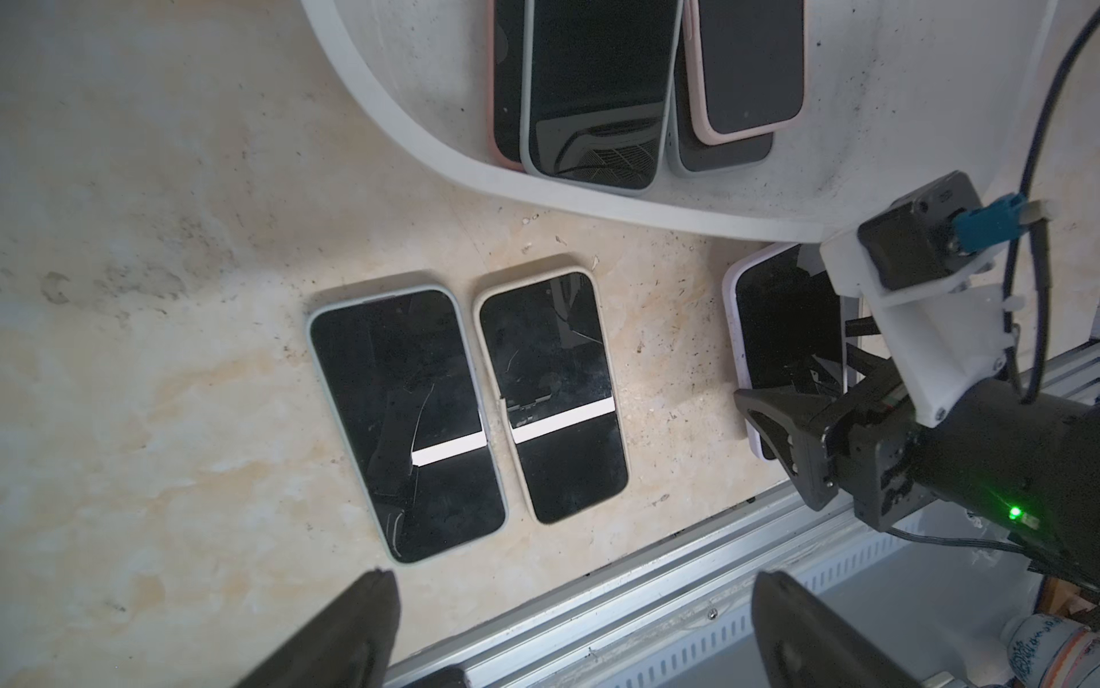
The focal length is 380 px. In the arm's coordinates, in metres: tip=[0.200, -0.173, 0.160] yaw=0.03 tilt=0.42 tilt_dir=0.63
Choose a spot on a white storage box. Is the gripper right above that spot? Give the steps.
White storage box: pixel (922, 73)
Going straight down, the gripper lands at: (477, 398)
Offset right in the image ≈ 0.280 m
Offset up in the image ≈ 0.180 m
Image right, in the arm's axes = (cos(yaw), sin(yaw)) = (cos(0.03), sin(0.03)) = (1.000, 0.030)
Image up, in the arm's axes = (-sin(yaw), cos(yaw)) = (-0.030, 1.000)
Move = offset right * image right + offset up * image up = 0.280 * (1.000, 0.030) + 0.180 * (-0.030, 1.000) = (0.275, 0.188) m
Target = tip + move = (0.200, -0.173) + (0.275, 0.188) = (0.475, 0.015) m
Distance to move = sqrt(0.275^2 + 0.188^2) = 0.333 m
Lined up (within 0.02 m)? 0.333 >= 0.02, so no
